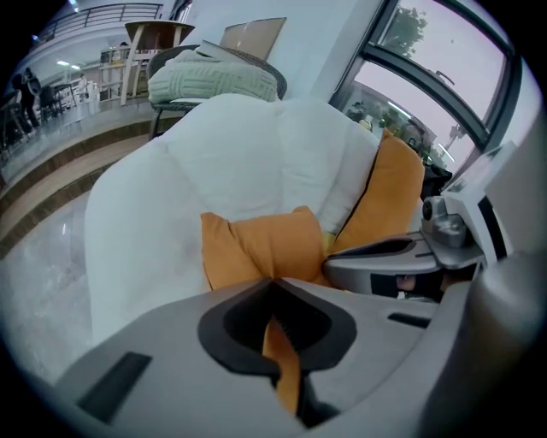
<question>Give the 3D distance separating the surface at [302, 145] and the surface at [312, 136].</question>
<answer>1.6 in</answer>
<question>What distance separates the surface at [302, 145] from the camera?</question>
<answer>11.3 in</answer>
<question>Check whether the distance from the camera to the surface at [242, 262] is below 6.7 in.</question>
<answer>Yes</answer>
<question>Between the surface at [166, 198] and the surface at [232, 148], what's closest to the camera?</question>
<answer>The surface at [166, 198]</answer>
